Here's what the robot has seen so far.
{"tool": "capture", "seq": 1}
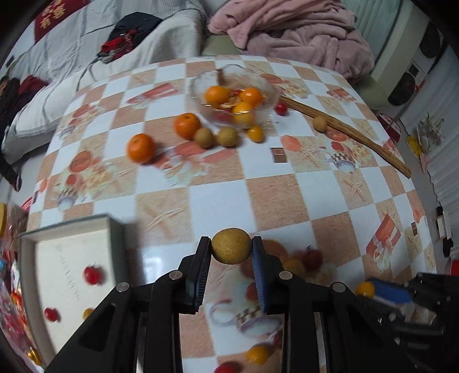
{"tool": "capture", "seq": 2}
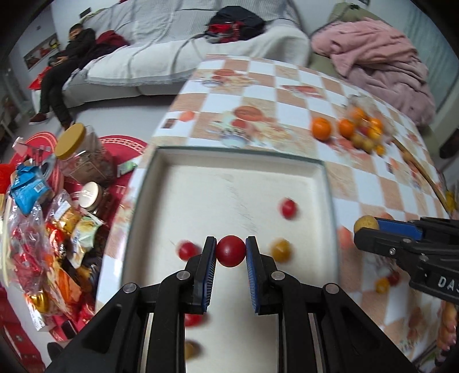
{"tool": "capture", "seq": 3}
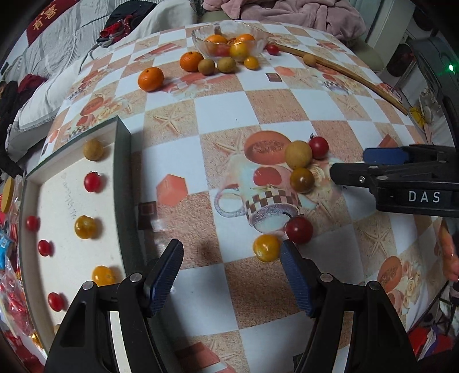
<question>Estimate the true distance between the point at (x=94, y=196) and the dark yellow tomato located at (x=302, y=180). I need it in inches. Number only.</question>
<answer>8.2</answer>
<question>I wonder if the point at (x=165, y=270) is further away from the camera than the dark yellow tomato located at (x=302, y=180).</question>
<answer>No</answer>
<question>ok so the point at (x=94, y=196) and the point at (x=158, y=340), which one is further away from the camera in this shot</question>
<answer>point at (x=94, y=196)</answer>
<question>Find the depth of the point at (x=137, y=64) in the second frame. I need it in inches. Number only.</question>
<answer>27.8</answer>
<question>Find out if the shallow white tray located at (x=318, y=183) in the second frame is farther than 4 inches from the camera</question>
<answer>Yes</answer>
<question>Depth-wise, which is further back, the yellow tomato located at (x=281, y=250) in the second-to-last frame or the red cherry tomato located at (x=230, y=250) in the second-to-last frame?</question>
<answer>yellow tomato</answer>
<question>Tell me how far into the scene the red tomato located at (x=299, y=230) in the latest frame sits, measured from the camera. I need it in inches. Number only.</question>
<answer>5.1</answer>
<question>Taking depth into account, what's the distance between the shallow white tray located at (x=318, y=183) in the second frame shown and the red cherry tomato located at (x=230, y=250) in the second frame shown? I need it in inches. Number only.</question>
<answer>5.9</answer>
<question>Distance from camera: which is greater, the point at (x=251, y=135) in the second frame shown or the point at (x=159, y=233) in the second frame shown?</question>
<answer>point at (x=251, y=135) in the second frame shown</answer>
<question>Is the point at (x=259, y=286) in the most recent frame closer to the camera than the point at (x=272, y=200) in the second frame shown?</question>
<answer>Yes</answer>
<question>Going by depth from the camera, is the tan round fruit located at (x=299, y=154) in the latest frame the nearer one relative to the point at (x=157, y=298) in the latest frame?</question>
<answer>No</answer>
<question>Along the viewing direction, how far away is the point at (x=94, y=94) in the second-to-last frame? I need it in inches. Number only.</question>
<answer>36.5</answer>
